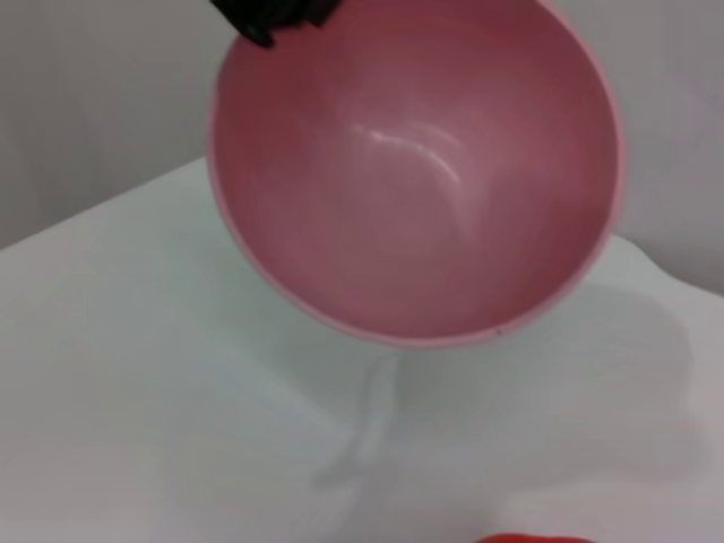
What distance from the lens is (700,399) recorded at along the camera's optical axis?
0.338 meters

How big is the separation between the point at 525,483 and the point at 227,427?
0.506 ft

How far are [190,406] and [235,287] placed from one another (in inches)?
4.21

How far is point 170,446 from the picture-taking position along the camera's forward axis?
35.7cm

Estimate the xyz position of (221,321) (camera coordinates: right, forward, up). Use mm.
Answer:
(-94, 436, -31)

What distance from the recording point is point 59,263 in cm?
51.8

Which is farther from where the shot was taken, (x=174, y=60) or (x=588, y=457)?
(x=174, y=60)

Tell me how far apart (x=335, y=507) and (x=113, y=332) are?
20.8cm

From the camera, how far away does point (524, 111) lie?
12.12 inches

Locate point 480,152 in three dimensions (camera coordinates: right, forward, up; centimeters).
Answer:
(5.2, 32.0, 5.7)

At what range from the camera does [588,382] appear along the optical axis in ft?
1.170

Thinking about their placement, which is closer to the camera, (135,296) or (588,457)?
(588,457)

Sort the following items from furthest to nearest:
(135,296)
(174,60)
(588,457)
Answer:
(174,60) > (135,296) > (588,457)

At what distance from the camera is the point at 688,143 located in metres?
0.391

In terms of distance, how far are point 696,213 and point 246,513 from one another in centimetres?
30.6

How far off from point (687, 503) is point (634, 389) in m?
0.068

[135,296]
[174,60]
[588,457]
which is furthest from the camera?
[174,60]

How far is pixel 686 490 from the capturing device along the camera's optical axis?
29.9 centimetres

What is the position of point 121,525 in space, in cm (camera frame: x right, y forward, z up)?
(-11.5, 32.1, -11.7)

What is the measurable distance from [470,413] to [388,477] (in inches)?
2.18

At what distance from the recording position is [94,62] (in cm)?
77.6

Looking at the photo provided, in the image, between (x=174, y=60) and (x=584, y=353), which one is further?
(x=174, y=60)

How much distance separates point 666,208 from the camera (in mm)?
425
